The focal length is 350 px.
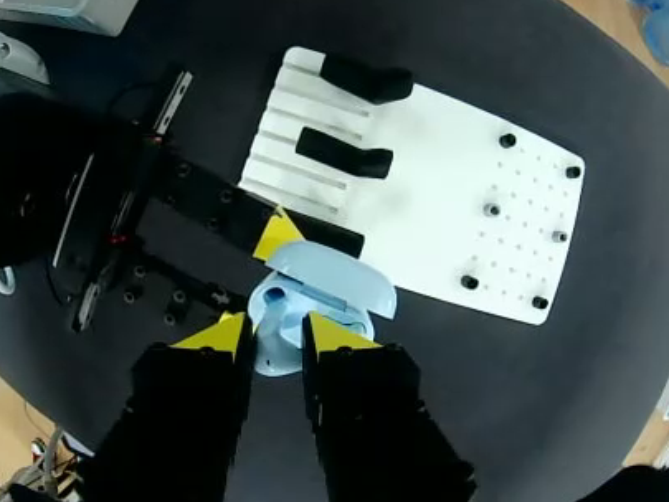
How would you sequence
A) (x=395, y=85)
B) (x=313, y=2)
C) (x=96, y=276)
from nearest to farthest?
(x=96, y=276) < (x=395, y=85) < (x=313, y=2)

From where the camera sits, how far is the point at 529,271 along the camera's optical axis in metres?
0.28

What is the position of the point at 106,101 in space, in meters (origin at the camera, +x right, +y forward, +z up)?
(-0.209, 0.250, 0.132)

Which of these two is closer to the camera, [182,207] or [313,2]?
[182,207]

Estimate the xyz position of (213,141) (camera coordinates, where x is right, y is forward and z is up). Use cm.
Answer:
(-9.7, 26.0, 8.7)

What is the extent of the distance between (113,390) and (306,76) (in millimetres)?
348

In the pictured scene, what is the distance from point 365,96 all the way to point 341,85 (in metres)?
0.02

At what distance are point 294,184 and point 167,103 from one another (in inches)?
5.57

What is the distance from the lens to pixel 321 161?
0.24 meters

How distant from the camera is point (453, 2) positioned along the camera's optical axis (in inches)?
9.99

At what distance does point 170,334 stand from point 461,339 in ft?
0.81

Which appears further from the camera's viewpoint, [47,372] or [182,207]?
[47,372]

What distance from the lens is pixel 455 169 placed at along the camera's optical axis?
263 mm

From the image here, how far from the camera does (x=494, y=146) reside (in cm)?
26.3

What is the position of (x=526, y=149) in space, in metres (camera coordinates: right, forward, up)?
(0.170, 0.264, 0.080)

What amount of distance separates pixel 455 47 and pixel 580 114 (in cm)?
15.1

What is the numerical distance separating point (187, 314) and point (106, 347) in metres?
0.22

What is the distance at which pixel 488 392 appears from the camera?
29.3 cm

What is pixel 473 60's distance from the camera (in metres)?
0.26

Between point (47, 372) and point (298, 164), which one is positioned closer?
point (298, 164)

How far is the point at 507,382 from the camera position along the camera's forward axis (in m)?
0.29

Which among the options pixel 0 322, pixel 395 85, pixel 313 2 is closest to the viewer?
pixel 395 85

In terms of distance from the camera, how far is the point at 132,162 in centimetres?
11.7
